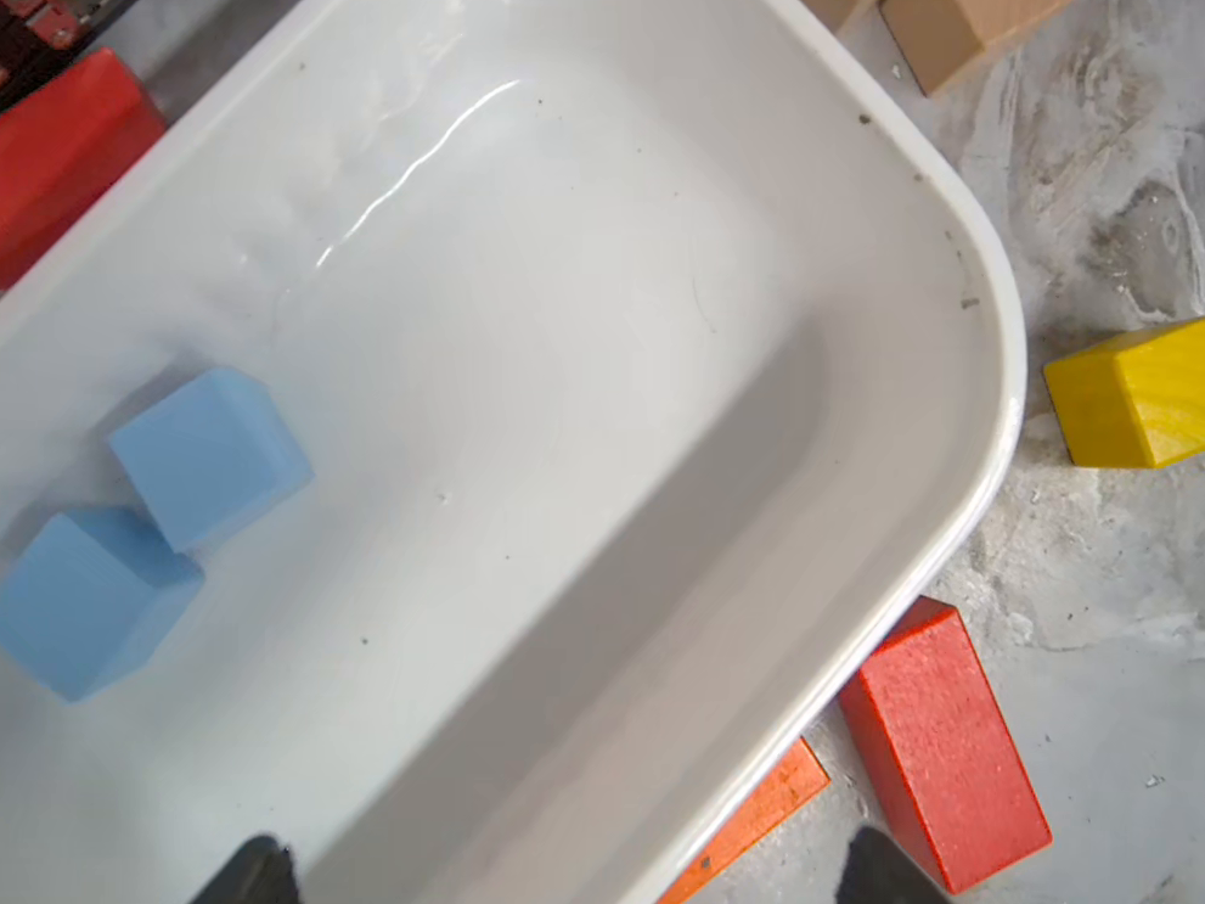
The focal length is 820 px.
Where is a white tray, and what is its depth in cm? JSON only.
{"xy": [602, 276], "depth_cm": 22.5}
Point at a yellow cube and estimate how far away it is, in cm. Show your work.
Location: (1146, 393)
Opposite edges: (1127, 335), (1170, 464)
Apparent span = sqrt((1170 - 1127)^2 + (464 - 335)^2) = 136 px
True span ≈ 3.2 cm
Depth = focal length * true span / apparent span = 820 * 3.2 / 136 = 19.3 cm
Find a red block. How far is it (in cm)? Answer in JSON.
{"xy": [918, 702], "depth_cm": 19.9}
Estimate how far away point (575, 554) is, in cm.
22.1
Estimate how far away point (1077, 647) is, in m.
0.232
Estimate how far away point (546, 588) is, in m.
0.220
